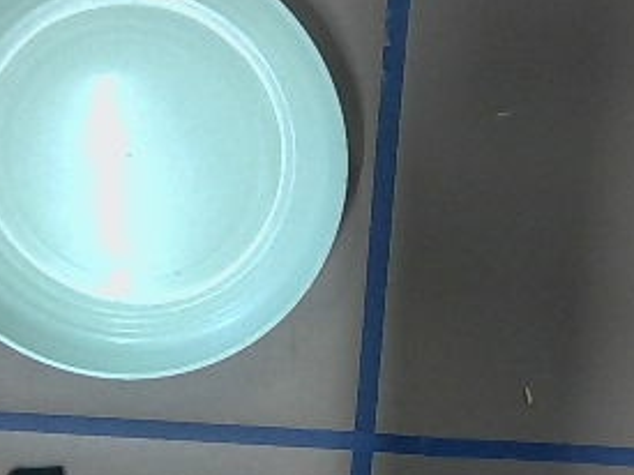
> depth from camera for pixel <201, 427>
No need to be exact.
I'd estimate 51cm.
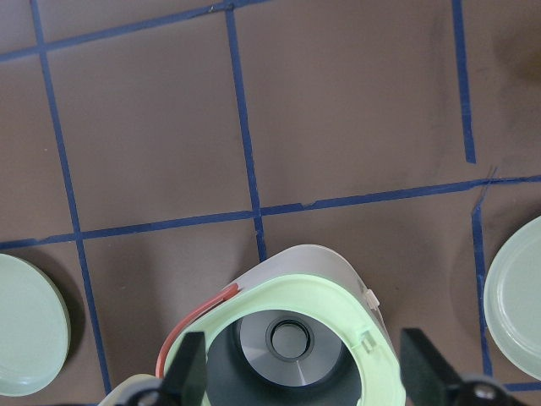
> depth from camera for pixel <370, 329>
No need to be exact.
I'd estimate 29cm.
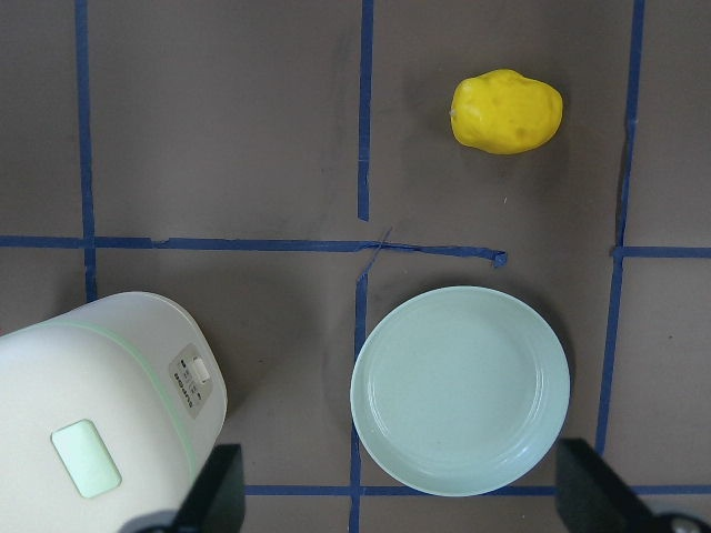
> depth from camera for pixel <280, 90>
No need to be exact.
I'd estimate 44cm.
